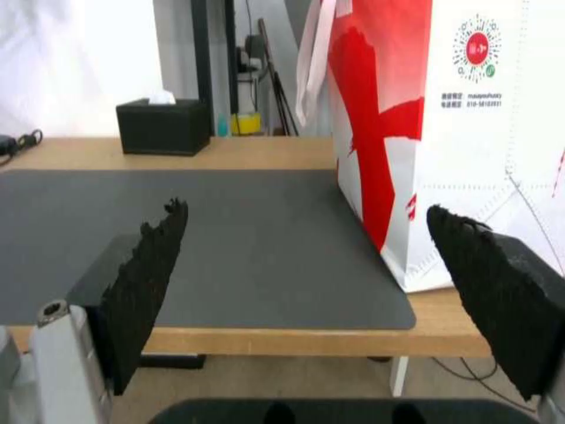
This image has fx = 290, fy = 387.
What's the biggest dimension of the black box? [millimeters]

I'd guess 229 millimetres.

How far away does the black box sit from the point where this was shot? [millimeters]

727 millimetres or so.

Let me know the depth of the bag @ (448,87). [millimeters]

270 millimetres or so.

